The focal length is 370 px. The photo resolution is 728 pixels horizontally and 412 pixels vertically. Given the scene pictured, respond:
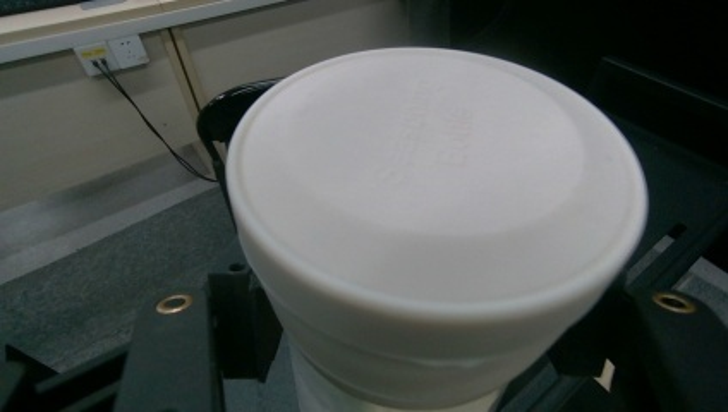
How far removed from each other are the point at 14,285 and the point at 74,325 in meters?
0.303

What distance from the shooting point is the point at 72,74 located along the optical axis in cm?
107.6

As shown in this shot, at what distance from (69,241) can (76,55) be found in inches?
26.50

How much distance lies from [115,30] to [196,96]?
0.319m

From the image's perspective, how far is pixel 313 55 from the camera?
1505mm

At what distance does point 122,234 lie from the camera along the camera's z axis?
1.376 metres

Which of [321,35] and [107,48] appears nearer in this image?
[107,48]

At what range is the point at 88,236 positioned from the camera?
1.358m

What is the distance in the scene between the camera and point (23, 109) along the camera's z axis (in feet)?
3.470

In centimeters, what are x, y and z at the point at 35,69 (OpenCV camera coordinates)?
(-90.6, -37.7, 102.0)

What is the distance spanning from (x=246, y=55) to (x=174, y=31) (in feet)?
0.824

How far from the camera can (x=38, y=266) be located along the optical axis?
4.176ft

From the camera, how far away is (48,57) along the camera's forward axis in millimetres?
1020

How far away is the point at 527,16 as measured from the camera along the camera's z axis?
1.204 meters

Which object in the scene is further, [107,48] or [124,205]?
[124,205]

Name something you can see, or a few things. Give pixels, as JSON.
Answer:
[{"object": "white lid", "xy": [433, 167]}]

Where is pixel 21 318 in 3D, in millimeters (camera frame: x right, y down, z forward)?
(-1060, 347, 1145)
